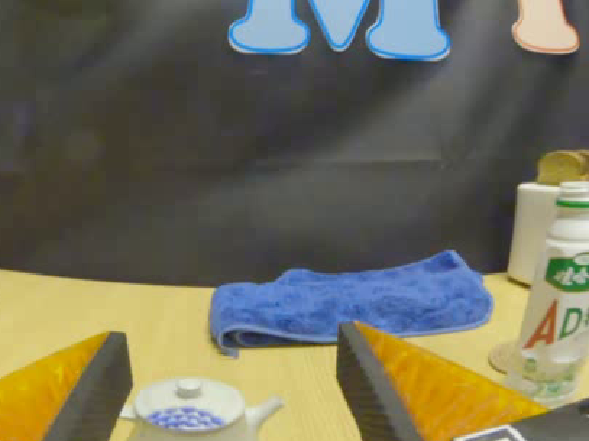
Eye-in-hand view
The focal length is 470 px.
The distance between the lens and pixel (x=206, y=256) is 67.4 centimetres.
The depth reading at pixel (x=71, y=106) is 58.5 centimetres.
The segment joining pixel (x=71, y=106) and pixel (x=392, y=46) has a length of 47.9 centimetres.
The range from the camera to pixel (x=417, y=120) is 67.7 centimetres.
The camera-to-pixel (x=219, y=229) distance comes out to 66.7 centimetres.
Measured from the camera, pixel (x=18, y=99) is 56.7 centimetres away.
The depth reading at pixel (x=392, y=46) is 63.9 centimetres.
